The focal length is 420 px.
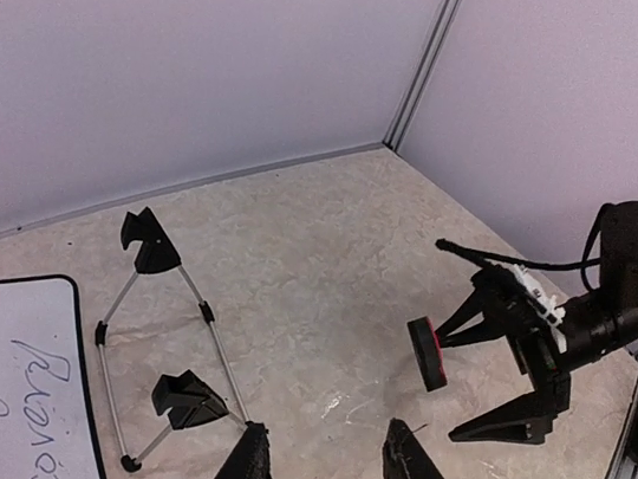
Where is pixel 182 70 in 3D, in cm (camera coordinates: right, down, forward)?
(-18.2, -22.4, 50.6)

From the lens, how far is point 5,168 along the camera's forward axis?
1.338ft

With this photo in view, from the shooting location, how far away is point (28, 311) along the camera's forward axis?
36.8 cm

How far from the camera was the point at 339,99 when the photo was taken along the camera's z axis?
756 mm

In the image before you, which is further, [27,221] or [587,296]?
[27,221]

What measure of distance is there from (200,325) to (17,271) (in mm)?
234

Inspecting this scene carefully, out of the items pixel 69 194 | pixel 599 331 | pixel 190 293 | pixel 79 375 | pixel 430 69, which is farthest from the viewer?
pixel 430 69

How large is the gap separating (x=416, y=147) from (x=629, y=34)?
1.775 feet

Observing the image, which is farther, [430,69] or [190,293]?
[430,69]

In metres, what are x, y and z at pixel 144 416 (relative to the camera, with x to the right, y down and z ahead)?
(-0.161, 0.164, 0.339)

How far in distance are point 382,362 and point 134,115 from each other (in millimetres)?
443

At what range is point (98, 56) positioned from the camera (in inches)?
16.21

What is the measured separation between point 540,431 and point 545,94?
649 millimetres

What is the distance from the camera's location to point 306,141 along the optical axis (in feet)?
2.55

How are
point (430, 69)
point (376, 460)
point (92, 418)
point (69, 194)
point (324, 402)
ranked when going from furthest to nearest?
1. point (430, 69)
2. point (69, 194)
3. point (324, 402)
4. point (376, 460)
5. point (92, 418)

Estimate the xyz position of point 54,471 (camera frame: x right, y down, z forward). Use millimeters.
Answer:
(-224, 198, 267)

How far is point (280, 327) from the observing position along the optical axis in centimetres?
46.7

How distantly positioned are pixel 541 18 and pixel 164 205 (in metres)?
0.74

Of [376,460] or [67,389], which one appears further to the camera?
[376,460]

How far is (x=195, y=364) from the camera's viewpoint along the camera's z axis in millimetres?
398

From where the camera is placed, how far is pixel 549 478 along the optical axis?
38.8 cm

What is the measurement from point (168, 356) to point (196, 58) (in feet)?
1.24

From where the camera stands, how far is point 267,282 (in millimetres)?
514
